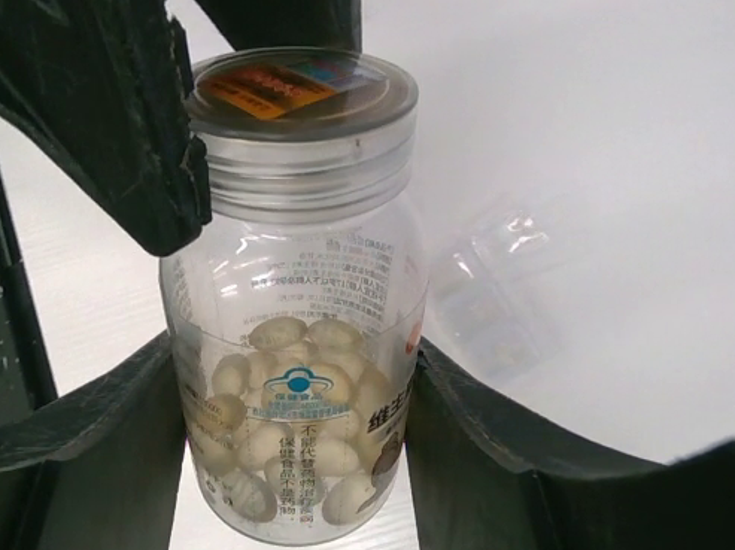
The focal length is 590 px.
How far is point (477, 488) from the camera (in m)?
0.077
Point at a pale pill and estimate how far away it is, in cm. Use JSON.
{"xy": [349, 497], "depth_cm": 11.9}
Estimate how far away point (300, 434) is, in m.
0.106
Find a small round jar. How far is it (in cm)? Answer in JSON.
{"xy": [295, 297], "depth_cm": 9.5}
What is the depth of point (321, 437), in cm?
10.7
